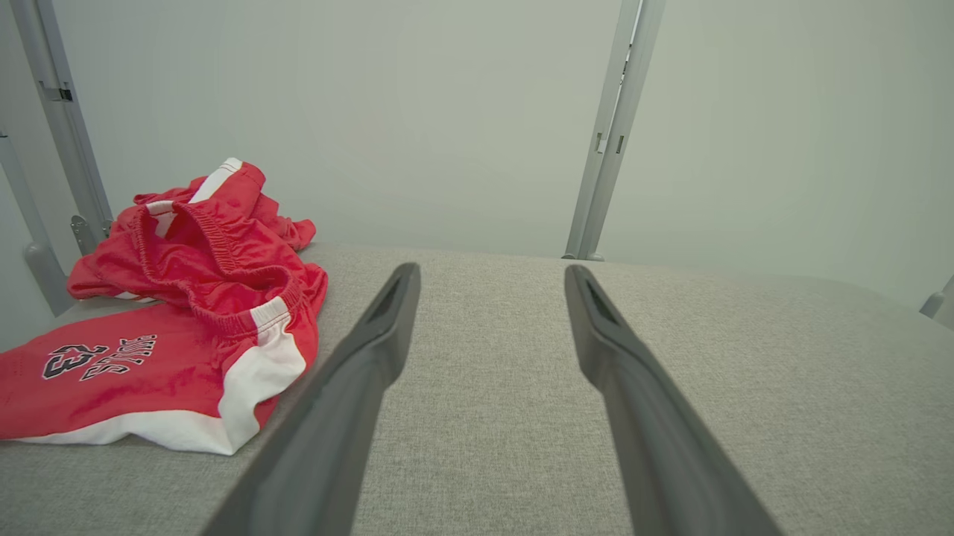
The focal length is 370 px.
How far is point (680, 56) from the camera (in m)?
0.649
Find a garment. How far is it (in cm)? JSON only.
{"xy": [179, 313], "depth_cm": 30.2}
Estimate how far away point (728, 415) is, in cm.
26.7
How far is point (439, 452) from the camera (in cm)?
22.3
